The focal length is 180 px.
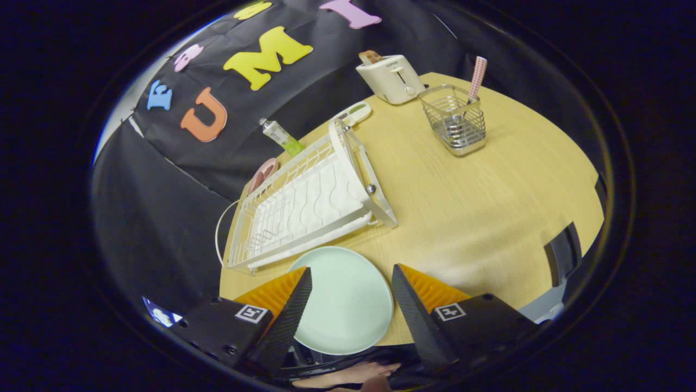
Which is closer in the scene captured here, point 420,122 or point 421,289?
point 421,289

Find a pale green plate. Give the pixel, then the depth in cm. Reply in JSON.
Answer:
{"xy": [344, 298], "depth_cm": 19.8}

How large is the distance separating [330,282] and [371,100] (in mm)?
716

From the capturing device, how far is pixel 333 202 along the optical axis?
0.333 m

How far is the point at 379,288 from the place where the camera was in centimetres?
18.1

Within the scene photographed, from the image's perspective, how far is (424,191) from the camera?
0.236 metres

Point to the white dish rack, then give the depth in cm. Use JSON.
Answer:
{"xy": [307, 204], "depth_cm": 38.0}

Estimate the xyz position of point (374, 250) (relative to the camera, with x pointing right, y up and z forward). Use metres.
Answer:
(0.028, -0.075, 0.225)

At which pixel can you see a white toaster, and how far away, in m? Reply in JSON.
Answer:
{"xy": [390, 77], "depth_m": 0.338}

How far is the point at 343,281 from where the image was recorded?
0.215 metres

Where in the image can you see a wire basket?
(454,120)

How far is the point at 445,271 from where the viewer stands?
15.6 cm

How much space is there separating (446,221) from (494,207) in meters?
0.069

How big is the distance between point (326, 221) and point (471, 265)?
24.6 centimetres

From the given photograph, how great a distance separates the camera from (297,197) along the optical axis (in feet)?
1.393

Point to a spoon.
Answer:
(476, 79)

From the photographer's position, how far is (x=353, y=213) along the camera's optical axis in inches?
7.45

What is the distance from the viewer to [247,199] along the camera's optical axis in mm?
462

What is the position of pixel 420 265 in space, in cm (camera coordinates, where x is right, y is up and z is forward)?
(7.7, -8.5, 17.7)

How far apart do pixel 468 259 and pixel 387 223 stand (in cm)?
11.4

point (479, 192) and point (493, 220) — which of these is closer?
point (493, 220)

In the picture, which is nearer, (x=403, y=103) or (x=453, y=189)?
(x=453, y=189)

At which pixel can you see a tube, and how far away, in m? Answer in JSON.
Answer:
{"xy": [280, 136], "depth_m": 0.514}
